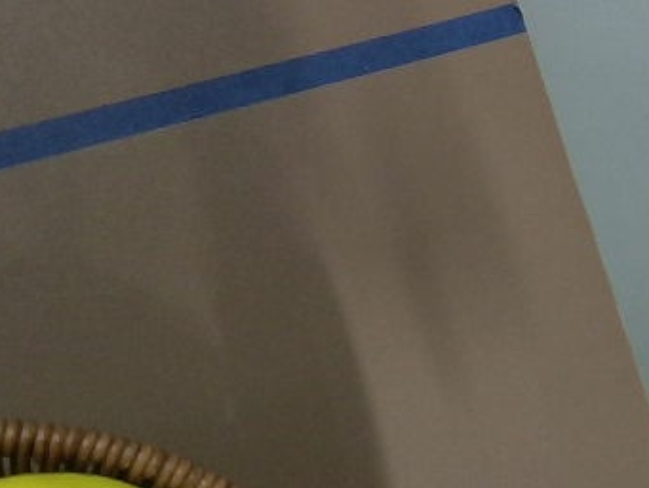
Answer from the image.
Question: Quick one: how much further out is pixel (212, 294) than the basket at (77, 448) (centimeters)? Leave out the unit.
Answer: 5.2

Question: Quick one: how much further out is pixel (549, 113) than pixel (73, 250) (centimeters)? Leave out the unit.
Answer: 3.7

Question: Quick one: depth of pixel (448, 21) (centimeters)? Leave out the unit.
Answer: 27.3

Question: What distance is pixel (444, 441) from the camera at (centimeters)? Leave out the unit.
Answer: 26.3

